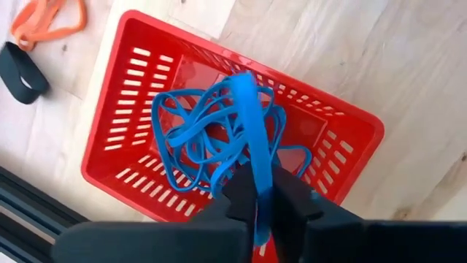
Where is the red basket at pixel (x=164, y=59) left-right relative to the gripper fingers, and how far? A rough figure will do. I'd say 6 cm to the left.
In the gripper's frame of reference, is the red basket up or down from the jaws' axis, and how much? A rough figure will do. Roughly 5 cm up.
How far ahead of the fingertips, along the approach axis, is the red basket? A rough figure will do. That'd be 8 cm.
